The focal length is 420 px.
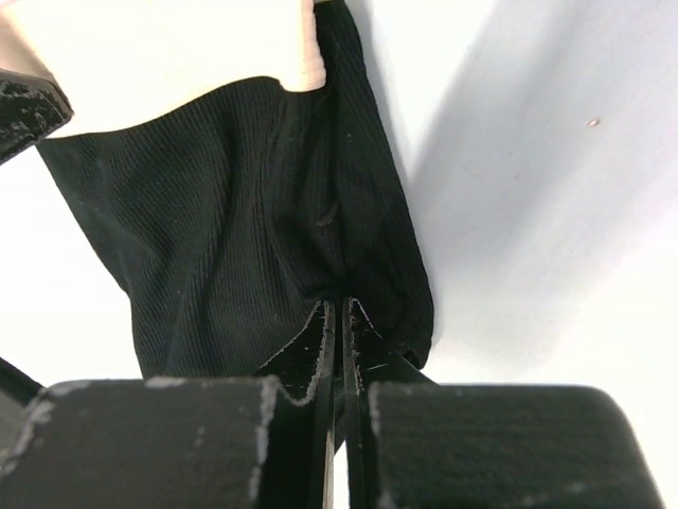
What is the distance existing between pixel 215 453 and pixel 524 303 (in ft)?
0.43

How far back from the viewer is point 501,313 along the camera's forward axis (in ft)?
0.48

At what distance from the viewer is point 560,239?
130mm

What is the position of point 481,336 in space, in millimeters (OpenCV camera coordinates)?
(52, 30, 153)

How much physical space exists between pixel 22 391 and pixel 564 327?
0.38 metres

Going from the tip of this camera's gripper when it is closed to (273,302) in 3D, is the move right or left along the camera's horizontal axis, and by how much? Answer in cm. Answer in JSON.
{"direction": "left", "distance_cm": 2.6}

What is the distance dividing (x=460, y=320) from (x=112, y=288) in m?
0.18

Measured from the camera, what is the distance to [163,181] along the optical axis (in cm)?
16.1

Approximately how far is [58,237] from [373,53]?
0.636ft

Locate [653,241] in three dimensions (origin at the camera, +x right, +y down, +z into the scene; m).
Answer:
(0.091, -0.004, 0.120)

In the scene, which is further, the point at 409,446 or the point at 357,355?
the point at 357,355

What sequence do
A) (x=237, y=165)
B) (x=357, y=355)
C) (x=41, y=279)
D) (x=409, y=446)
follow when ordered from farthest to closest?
1. (x=41, y=279)
2. (x=237, y=165)
3. (x=357, y=355)
4. (x=409, y=446)

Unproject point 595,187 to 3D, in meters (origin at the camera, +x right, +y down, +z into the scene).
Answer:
(0.074, -0.020, 0.120)

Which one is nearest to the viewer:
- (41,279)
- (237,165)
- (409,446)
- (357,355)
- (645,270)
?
(409,446)

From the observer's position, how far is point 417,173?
138mm

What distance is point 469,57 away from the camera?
11.9 cm

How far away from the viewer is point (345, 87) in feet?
0.42

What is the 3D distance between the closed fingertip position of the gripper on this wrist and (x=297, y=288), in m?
0.02

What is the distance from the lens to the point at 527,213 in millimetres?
130

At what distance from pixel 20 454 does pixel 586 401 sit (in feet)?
0.15

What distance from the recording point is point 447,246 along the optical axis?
0.473ft

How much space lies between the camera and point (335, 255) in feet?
0.49

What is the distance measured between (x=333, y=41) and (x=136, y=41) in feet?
0.21

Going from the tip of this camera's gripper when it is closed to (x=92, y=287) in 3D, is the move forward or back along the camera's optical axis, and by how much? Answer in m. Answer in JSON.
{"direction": "forward", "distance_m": 0.079}

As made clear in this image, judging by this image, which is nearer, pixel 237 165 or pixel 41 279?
pixel 237 165

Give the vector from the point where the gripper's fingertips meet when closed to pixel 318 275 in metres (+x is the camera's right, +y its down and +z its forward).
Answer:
(-0.007, -0.010, 0.003)

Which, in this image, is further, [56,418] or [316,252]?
[316,252]
